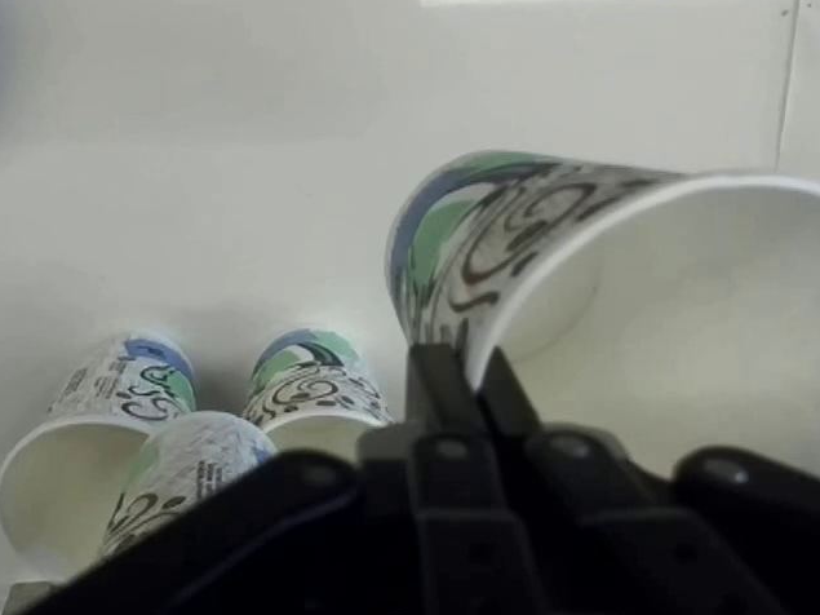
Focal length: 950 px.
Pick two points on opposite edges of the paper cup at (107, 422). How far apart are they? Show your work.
Physical size ~ 12.3 cm
Edge pixels: (19, 554), (163, 339)
Apparent size = sqrt((163 - 19)**2 + (554 - 339)**2) = 259 px
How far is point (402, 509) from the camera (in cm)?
12.1
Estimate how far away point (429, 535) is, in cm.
10.1
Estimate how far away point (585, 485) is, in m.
0.119
